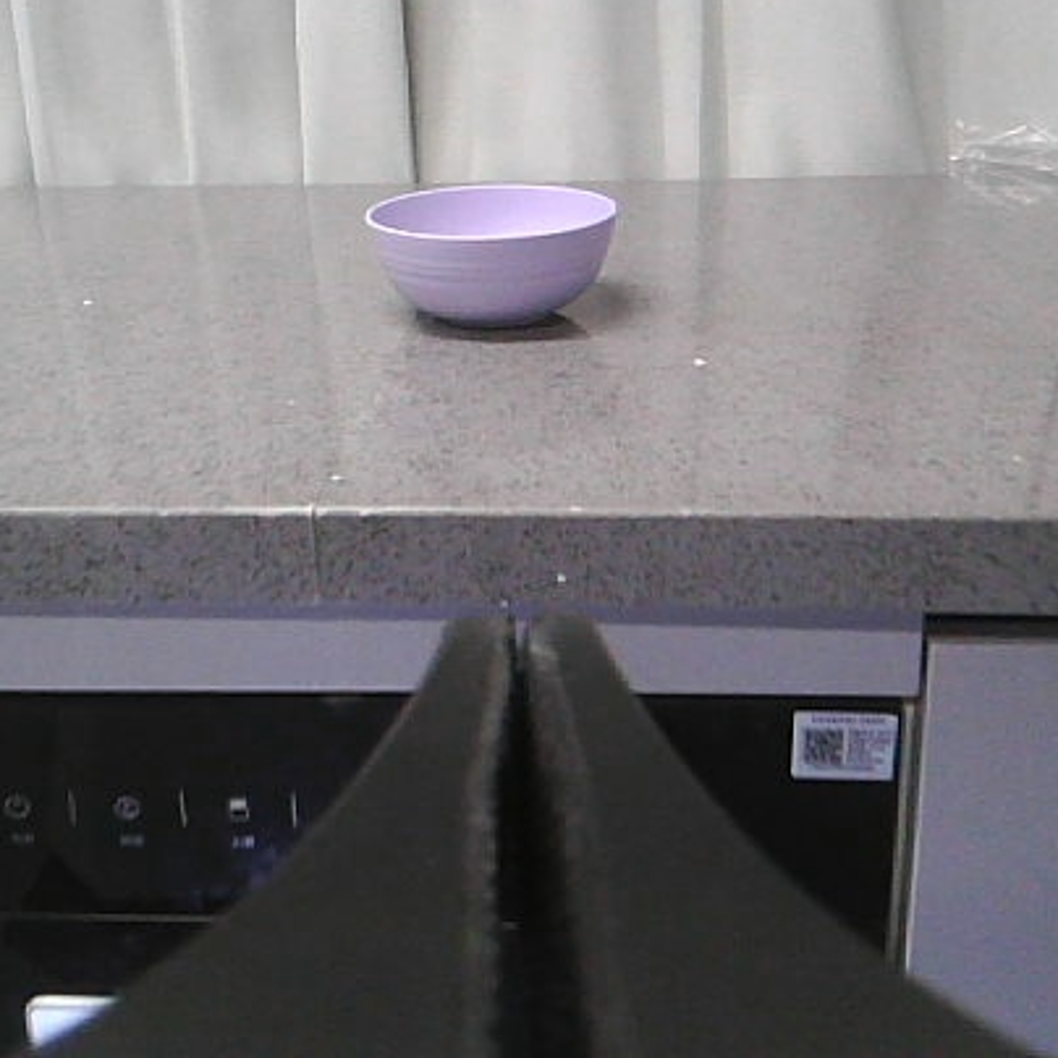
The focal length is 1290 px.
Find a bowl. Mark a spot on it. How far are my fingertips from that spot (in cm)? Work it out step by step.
Where the fingertips would meet: pixel (519, 711), depth ~ 12.0 cm
Bowl: pixel (485, 257), depth ~ 62.3 cm
Forward = object depth - fingertip depth = 62.3 - 12.0 = 50.3 cm
Right of the fingertips ~ -1.6 cm
Down from the fingertips ~ -9.3 cm
Straight-line distance = sqrt(forward**2 + right**2 + down**2) = sqrt(50.3**2 + (-1.6)**2 + (-9.3)**2) = 51.2 cm
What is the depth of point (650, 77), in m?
1.05
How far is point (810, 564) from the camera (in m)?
0.46
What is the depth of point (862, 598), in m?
0.47
